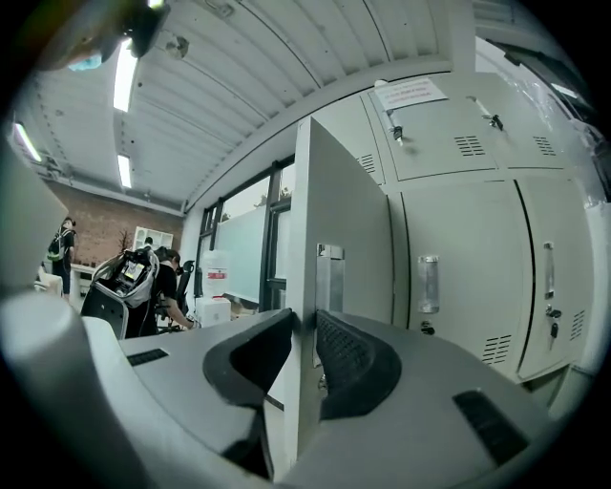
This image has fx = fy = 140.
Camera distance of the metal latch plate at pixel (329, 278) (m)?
0.12
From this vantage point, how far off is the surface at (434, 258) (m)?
0.22
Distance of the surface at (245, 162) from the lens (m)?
1.86
